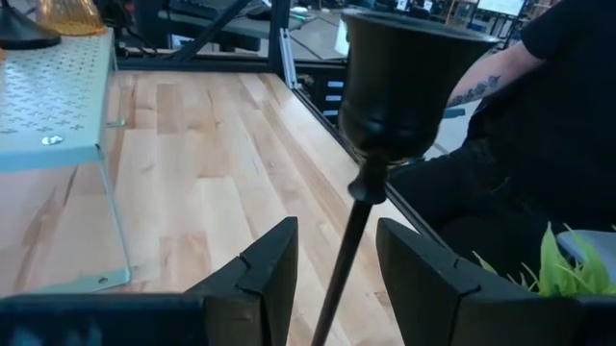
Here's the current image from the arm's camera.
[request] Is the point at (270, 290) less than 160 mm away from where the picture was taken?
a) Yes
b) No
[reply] a
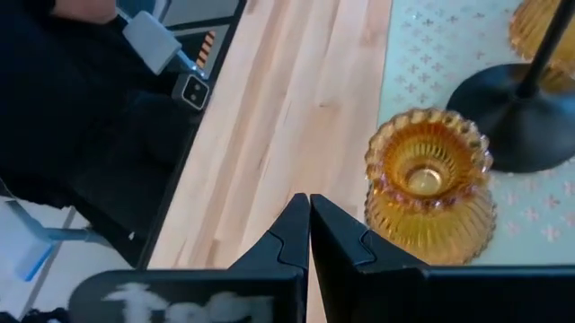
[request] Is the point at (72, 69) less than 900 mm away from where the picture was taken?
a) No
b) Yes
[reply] b
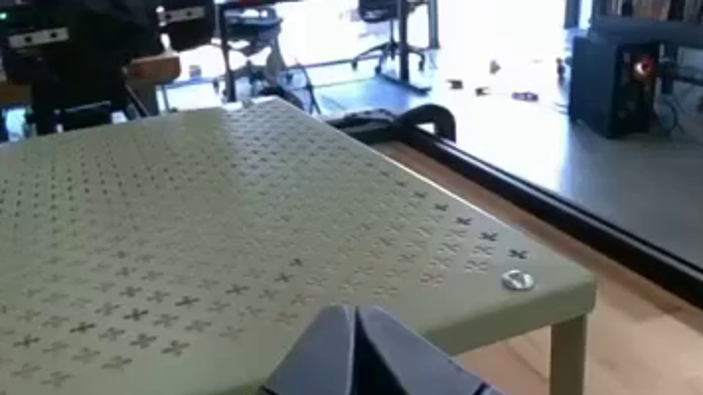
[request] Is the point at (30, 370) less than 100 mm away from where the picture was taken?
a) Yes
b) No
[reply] b
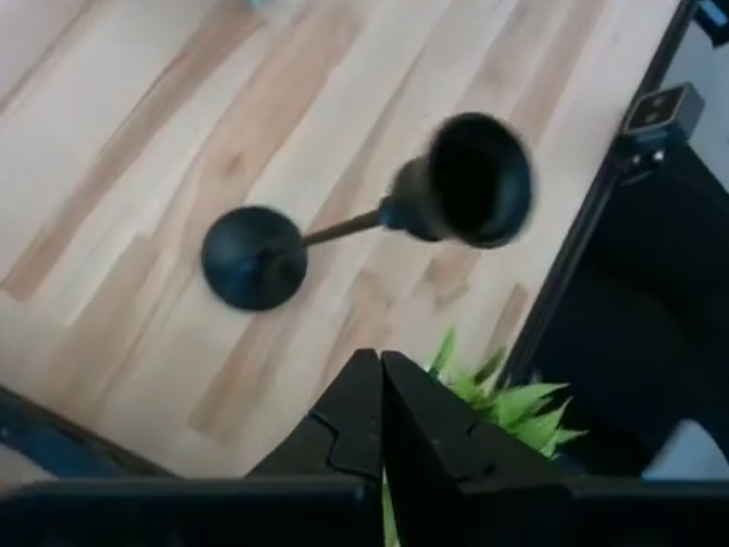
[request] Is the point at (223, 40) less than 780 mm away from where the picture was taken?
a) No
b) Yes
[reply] b
